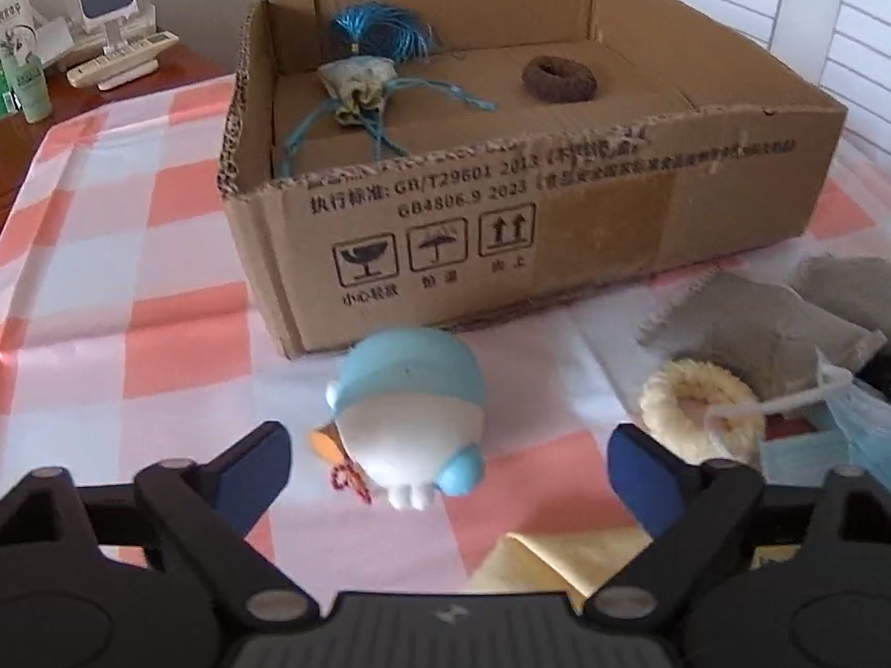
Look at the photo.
Q: How broad is the round blue-and-white plush toy?
A: 0.044 m
